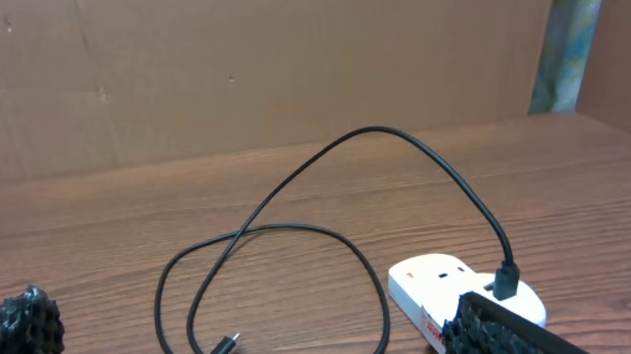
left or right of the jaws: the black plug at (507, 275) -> right
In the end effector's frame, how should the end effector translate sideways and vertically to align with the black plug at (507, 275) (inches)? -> right 5.7 / down 3.4
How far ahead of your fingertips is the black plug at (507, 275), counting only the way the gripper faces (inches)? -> 4.6
